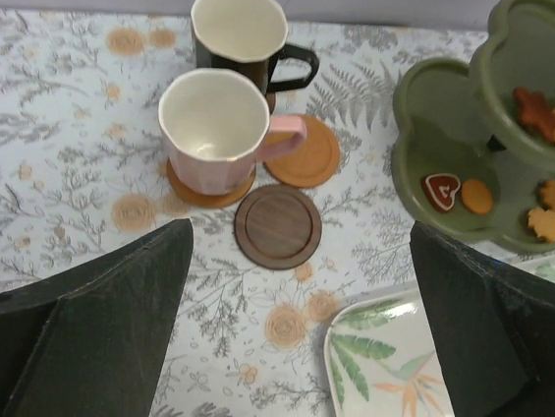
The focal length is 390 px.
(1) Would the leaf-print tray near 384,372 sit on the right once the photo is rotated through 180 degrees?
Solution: no
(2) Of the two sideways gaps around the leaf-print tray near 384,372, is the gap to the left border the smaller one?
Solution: no
